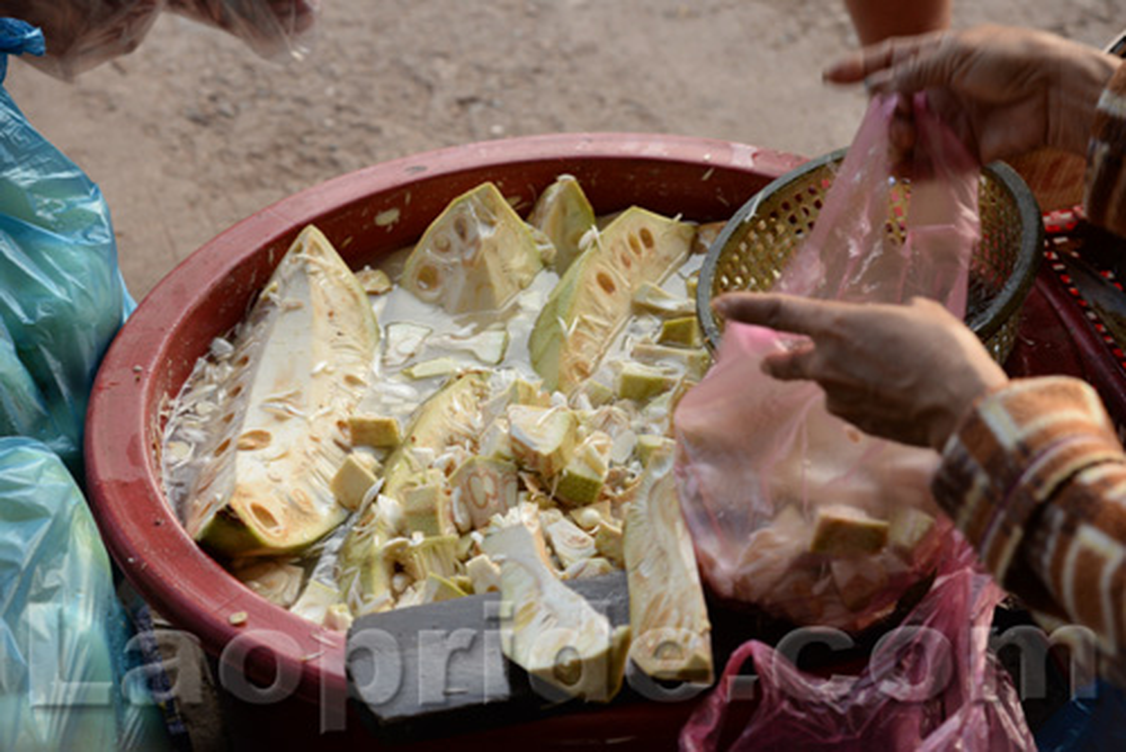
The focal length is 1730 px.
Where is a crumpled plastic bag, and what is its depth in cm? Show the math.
Pixel: (787, 426)
Opposite edges: (769, 611), (922, 102)
Apparent span = sqrt((922 - 769)^2 + (611 - 102)^2) = 531 px
Physical span ≈ 30.9 cm
Depth = focal length * physical span / apparent span = 1730 * 30.9 / 531 = 100.7 cm
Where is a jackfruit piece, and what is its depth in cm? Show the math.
Pixel: (287, 408)
Opposite edges: (244, 554), (329, 244)
Apparent span = sqrt((329 - 244)^2 + (554 - 244)^2) = 321 px
Physical span ≈ 22.1 cm
Depth = focal length * physical span / apparent span = 1730 * 22.1 / 321 = 119.1 cm
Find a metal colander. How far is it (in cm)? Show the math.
Pixel: (800, 210)
Opposite edges: (715, 242), (1039, 251)
Apparent span = sqrt((1039 - 715)^2 + (251 - 242)^2) = 324 px
Physical span ≈ 21.6 cm
Depth = focal length * physical span / apparent span = 1730 * 21.6 / 324 = 115.3 cm
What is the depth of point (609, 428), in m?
1.168
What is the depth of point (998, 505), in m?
0.842
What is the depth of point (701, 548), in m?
1.006
